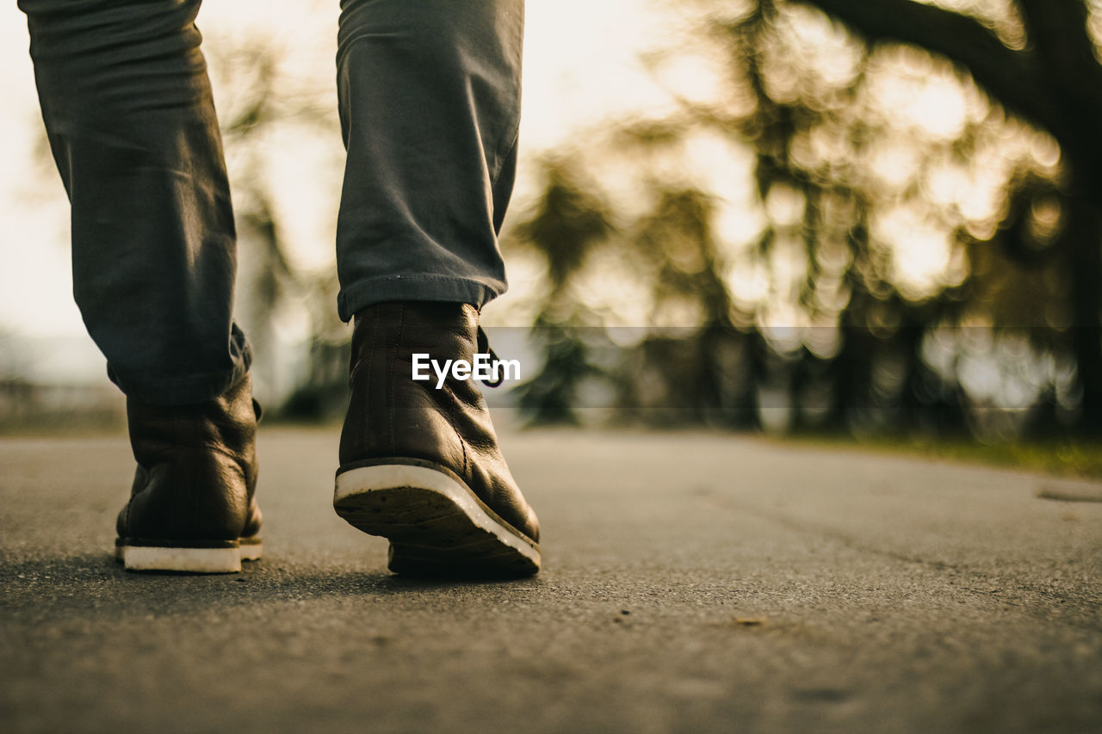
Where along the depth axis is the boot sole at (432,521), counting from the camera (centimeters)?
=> 79.5 centimeters.
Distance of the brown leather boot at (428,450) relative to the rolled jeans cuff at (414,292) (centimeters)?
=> 9.6 centimeters.
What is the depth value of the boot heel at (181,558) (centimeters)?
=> 86.9 centimeters.
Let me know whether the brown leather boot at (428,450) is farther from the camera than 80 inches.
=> No.
